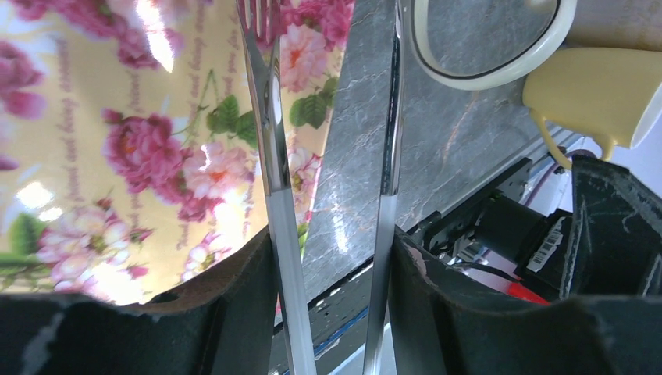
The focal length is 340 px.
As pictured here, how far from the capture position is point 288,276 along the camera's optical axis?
0.381 feet

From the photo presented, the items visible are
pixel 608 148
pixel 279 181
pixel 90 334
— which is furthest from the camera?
pixel 608 148

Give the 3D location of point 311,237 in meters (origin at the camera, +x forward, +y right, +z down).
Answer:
(0.240, -0.017, 0.035)

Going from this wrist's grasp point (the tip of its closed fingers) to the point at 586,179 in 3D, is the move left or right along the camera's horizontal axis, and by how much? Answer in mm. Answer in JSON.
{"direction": "right", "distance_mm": 80}

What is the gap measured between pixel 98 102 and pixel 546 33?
172 millimetres

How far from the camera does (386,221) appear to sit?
0.119 m

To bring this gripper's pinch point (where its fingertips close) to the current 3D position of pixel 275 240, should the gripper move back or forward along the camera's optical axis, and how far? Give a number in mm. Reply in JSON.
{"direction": "back", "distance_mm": 33}

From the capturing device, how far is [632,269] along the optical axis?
4.58 inches

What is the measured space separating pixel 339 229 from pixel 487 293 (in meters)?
0.183

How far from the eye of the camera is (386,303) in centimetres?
12.2

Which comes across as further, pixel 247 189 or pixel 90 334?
pixel 247 189

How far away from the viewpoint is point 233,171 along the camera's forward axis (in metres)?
0.172

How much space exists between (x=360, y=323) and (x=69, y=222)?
26.9 cm

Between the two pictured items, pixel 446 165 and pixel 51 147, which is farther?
pixel 446 165

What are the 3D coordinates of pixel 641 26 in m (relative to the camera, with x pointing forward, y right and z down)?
(0.284, 0.258, -0.137)

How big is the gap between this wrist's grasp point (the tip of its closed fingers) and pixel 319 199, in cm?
8.1

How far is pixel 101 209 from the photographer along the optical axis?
0.462 ft

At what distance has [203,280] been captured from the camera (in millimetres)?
87

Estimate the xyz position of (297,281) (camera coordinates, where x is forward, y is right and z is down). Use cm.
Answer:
(11.7, -1.4, 3.2)

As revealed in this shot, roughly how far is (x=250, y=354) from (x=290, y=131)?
0.401 ft

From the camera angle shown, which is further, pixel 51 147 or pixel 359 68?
pixel 359 68

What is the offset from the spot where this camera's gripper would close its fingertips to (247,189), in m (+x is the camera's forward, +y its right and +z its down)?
(0.034, -0.046, -0.018)

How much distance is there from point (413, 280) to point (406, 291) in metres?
0.011

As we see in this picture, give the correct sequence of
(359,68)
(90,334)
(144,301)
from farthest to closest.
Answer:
1. (359,68)
2. (144,301)
3. (90,334)

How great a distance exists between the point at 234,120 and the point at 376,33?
0.099 metres

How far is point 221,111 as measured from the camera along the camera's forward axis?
0.507ft

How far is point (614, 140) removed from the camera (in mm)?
292
